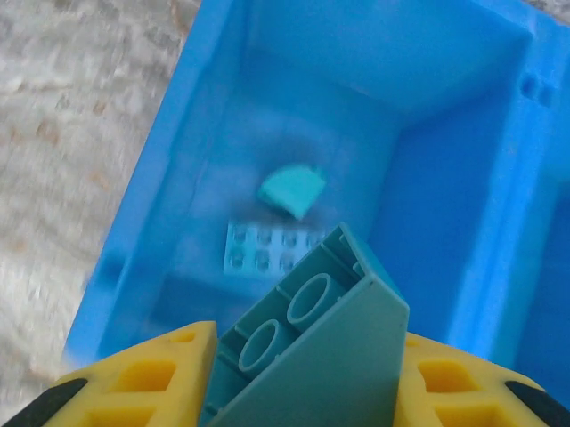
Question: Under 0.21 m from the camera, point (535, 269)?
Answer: No

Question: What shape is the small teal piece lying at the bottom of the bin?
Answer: Roughly a fan or wedge

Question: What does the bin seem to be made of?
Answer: It seems to be made of plastic.

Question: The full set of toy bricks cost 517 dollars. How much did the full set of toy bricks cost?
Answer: The full set of toy bricks cost 517 dollars.

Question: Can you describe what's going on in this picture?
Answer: A gripper with yellow fingers is holding a teal toy brick above an open blue bin. Inside the bin are a pale-blue studded piece and a small teal piece. The bin sits on a mottled grey and beige surface, with more blue visible at the right edge.

